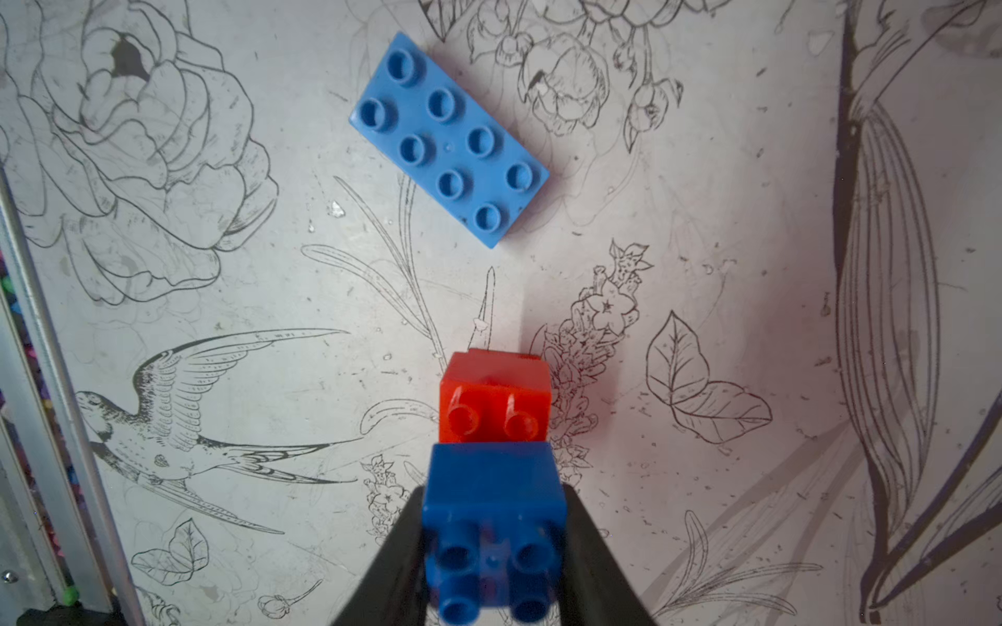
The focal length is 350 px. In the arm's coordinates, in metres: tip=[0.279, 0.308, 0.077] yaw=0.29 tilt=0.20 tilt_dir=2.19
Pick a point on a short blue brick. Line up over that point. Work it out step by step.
Short blue brick: at (493, 488)
Going straight down, the gripper lands at: (494, 507)
Error right in the picture ≈ 0.000 m
Error up in the picture ≈ 0.016 m
Picture right, in the arm's axes = (cos(yaw), sin(yaw)) = (cos(0.29), sin(0.29)) = (0.958, 0.286)
Picture up, in the arm's axes = (-sin(yaw), cos(yaw)) = (-0.286, 0.958)
Move = error right · picture right + error up · picture up = 0.000 · (0.958, 0.286) + 0.016 · (-0.286, 0.958) = (-0.005, 0.015) m
Goal = tip + move = (0.279, 0.308) + (-0.005, 0.015) = (0.274, 0.323) m
Length of the move = √((-0.005)² + 0.015²) = 0.016 m
Lined up before the move (within 0.02 m)? 0.016 < 0.02, so yes
